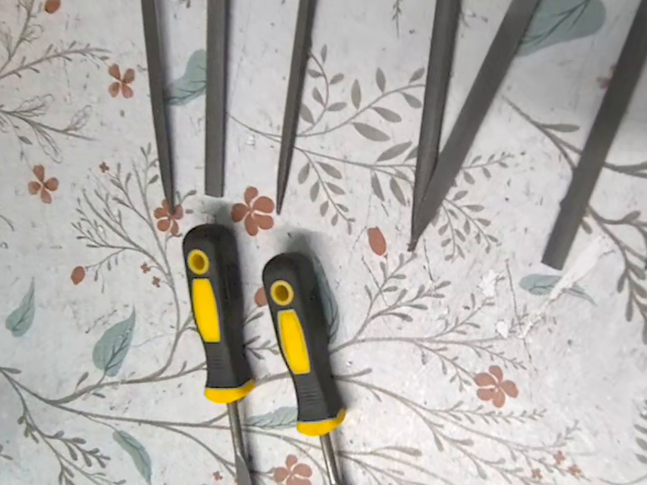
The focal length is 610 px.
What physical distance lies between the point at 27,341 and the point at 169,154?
0.106m

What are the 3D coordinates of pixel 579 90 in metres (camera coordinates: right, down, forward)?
(0.080, -0.045, 0.178)

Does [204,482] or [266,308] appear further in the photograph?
[204,482]

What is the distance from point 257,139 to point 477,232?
8.6 cm

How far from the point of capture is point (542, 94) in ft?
0.600

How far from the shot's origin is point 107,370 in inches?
10.75

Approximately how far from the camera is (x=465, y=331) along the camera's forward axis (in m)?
0.204

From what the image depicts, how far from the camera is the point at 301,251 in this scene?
0.744 feet

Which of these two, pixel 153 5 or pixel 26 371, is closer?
pixel 153 5

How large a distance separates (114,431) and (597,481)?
196 mm

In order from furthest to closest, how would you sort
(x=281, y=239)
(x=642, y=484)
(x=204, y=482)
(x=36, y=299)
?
(x=36, y=299), (x=204, y=482), (x=281, y=239), (x=642, y=484)

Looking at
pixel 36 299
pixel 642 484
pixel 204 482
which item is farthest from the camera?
pixel 36 299

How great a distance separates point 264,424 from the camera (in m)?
0.245

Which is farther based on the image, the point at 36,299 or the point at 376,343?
the point at 36,299

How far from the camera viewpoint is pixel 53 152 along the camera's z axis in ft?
0.880

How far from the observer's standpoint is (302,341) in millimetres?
215

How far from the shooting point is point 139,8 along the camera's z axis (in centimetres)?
24.2

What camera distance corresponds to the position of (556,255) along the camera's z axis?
185mm

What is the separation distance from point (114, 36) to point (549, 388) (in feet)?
0.652

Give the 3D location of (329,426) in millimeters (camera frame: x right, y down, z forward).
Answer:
(4, 61, 219)

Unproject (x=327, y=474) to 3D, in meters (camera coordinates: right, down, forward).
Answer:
(0.003, 0.083, 0.236)

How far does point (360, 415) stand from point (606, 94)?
0.136 metres

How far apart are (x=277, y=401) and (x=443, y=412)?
0.215 ft
